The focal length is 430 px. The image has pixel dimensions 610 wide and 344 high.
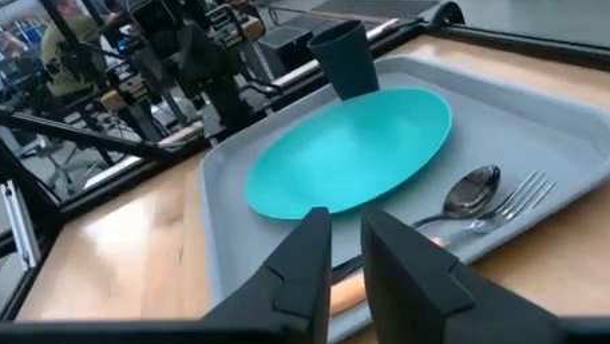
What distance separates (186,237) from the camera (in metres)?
0.526

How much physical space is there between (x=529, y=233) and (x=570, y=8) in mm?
2955

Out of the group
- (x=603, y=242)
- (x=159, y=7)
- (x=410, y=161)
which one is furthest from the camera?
(x=159, y=7)

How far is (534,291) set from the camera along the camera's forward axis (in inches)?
10.78

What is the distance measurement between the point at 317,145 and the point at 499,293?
50.1cm

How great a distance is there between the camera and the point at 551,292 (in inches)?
10.56

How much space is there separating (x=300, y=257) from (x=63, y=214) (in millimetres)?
795

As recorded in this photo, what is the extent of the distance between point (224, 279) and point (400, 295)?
0.335 metres

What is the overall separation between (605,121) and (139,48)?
1.701 ft

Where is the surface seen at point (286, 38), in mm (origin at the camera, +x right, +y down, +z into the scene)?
(-111, -824, 2644)

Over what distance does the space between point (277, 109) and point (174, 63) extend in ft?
0.749

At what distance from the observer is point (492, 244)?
0.956 feet

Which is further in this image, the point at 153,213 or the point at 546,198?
the point at 153,213

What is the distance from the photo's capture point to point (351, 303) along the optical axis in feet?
1.053

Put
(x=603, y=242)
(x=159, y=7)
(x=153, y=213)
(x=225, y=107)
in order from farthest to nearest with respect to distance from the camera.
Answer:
(x=225, y=107)
(x=153, y=213)
(x=159, y=7)
(x=603, y=242)

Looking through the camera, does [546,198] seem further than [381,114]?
No

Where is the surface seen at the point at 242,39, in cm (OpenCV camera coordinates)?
(-8.4, -17.9, 58.2)

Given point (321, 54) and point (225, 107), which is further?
point (225, 107)

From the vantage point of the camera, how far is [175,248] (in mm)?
516

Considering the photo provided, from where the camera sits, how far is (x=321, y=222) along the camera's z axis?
0.312 feet

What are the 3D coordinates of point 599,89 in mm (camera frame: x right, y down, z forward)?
(286, -80, 411)

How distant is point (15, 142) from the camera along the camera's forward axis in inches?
29.81

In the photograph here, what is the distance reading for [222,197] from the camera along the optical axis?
22.33 inches
